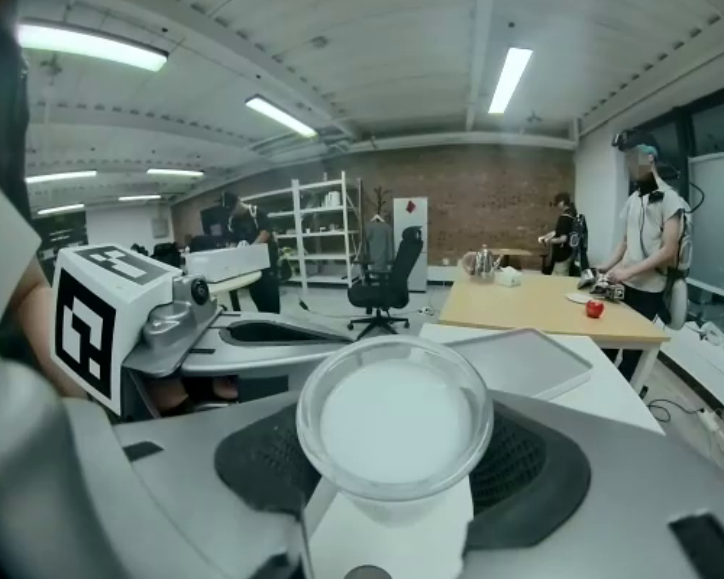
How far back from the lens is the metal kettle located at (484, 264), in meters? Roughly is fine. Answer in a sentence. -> Along the camera's viewing axis, the metal kettle located at (484, 264) is 1.20 m out.
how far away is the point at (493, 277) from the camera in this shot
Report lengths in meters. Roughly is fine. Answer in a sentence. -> In camera coordinates, the point at (493, 277) has a depth of 1.22 m.
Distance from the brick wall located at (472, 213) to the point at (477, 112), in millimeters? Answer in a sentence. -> The distance separating the point at (477, 112) and the brick wall located at (472, 213) is roughly 1633 mm.
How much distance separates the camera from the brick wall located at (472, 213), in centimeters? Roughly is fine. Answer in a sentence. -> In this image, the depth of the brick wall located at (472, 213) is roughly 327 cm.
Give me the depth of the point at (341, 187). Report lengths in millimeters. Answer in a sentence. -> The distance from the camera to the point at (341, 187) is 3801 mm.
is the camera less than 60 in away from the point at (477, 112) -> No
